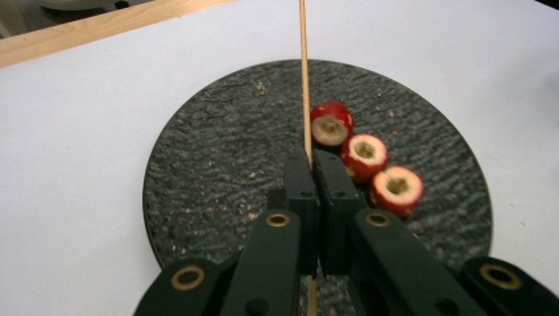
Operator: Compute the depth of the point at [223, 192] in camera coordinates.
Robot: 178 millimeters
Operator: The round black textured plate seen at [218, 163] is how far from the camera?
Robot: 189 millimeters
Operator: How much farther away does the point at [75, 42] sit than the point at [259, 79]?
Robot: 90 millimeters
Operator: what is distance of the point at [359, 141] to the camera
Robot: 185 millimeters
